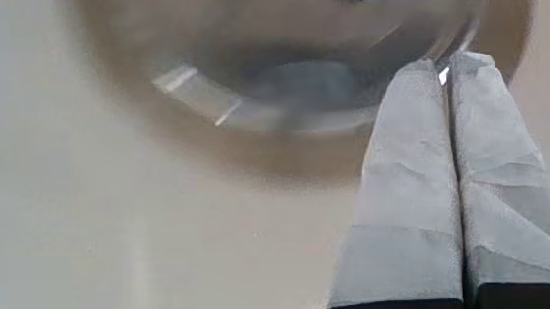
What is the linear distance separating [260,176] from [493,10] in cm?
19.9

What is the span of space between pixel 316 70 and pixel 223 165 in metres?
0.09

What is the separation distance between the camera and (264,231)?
38.0 centimetres

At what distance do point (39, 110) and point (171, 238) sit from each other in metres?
0.11

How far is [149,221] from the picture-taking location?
0.38 m

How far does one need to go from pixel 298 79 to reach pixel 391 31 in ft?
0.24

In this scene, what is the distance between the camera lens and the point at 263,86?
15.97 inches

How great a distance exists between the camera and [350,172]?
383mm

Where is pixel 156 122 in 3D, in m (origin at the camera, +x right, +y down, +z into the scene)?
(-0.069, -0.020, 0.398)

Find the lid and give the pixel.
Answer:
[248, 19]

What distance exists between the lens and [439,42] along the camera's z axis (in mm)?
416

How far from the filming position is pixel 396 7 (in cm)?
42.7

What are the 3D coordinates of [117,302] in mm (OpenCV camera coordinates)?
(-82, 79, 368)

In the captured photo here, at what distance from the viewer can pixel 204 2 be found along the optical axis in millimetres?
428

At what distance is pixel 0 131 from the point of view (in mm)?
394
